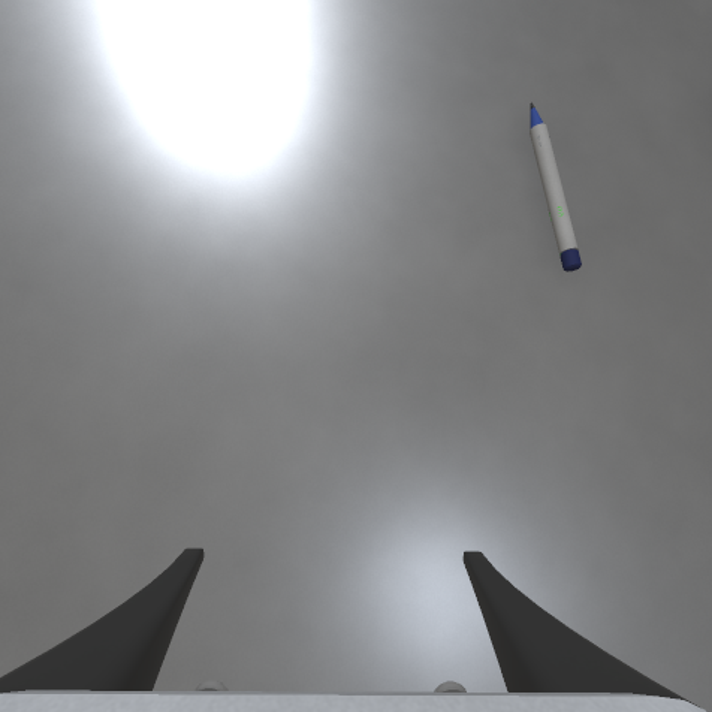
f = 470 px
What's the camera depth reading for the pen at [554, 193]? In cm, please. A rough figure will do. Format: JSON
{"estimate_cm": 22}

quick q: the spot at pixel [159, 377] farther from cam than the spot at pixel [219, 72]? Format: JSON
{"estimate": false}

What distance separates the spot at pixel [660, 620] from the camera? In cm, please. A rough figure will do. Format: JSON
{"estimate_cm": 19}

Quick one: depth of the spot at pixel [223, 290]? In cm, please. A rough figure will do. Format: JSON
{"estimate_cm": 20}

